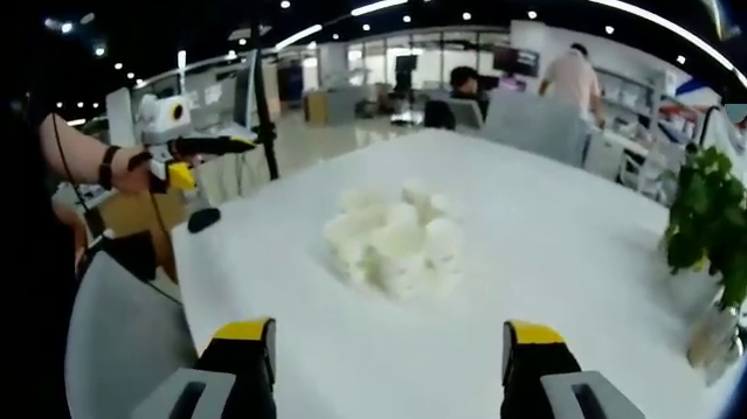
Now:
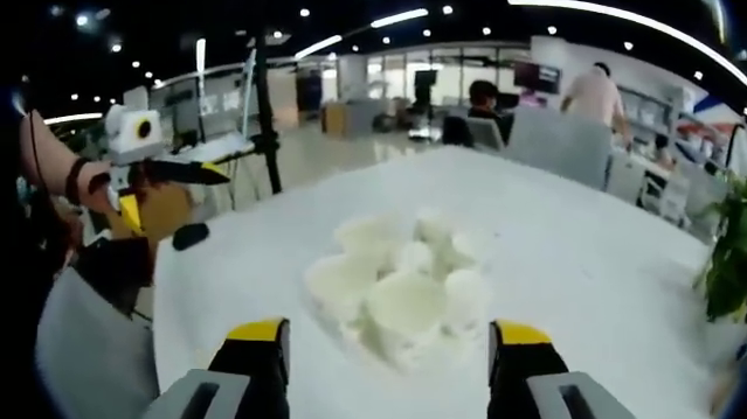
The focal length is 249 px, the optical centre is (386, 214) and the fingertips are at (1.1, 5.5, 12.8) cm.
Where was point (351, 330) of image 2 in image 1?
[358, 270]
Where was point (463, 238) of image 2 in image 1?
[440, 197]
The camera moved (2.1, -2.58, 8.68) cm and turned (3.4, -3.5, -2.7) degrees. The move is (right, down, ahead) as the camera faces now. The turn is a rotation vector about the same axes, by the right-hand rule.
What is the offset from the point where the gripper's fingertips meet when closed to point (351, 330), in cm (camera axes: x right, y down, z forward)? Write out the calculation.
Match in image 1: (358, 270)
Lens distortion: too large to triangulate
Depth ≈ 24.7 cm
Right of the camera ≈ -3.8 cm
Down from the camera ≈ 12.7 cm
Offset = (right, down, depth) − fingertips = (-3.8, 12.7, 24.7) − (1.1, 5.5, 12.8) = (-4.9, 7.2, 11.9) cm
If I closed now, would that point be between the fingertips? no
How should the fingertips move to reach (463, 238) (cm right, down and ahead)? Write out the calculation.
Match in image 1: (440, 197)
Lens distortion: too large to triangulate
Depth ≈ 29.3 cm
Right of the camera ≈ 9.5 cm
Down from the camera ≈ 3.0 cm
Offset = (right, down, depth) − fingertips = (9.5, 3.0, 29.3) − (1.1, 5.5, 12.8) = (8.4, -2.5, 16.5) cm
If I closed now, would that point be between the fingertips? no
